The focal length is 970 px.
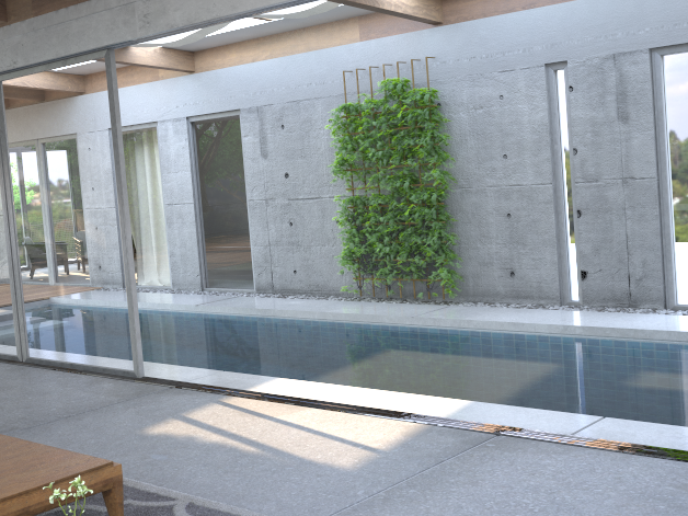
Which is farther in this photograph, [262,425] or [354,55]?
[354,55]

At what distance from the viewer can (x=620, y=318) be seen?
29.9 feet

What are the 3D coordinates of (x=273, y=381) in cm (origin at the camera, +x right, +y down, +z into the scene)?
(-55, 96, 759)

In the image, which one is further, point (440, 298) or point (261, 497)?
point (440, 298)

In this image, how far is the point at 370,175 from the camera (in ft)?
37.3

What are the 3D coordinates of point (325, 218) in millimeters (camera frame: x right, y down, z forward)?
(-227, -492, 12074)

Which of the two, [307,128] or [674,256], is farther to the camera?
[307,128]

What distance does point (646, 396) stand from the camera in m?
6.57

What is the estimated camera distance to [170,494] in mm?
5035

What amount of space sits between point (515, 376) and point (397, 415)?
1.52m

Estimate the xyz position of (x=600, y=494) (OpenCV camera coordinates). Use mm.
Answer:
(1200, 1105, 4615)

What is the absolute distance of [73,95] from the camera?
8232 millimetres

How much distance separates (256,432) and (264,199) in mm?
6866

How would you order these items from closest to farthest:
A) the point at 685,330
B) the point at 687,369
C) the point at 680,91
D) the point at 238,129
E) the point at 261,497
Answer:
1. the point at 261,497
2. the point at 687,369
3. the point at 685,330
4. the point at 680,91
5. the point at 238,129

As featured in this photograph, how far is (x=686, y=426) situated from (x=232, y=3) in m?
4.00

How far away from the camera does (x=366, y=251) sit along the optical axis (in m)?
11.4

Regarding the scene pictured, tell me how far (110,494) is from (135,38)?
409 centimetres

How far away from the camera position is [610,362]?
767 centimetres

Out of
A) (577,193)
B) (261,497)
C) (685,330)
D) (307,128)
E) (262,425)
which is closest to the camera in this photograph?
(261,497)

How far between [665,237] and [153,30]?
17.0 ft

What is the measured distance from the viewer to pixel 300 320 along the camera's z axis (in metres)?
11.0

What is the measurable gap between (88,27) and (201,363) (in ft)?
10.3

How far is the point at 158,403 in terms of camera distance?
713 centimetres
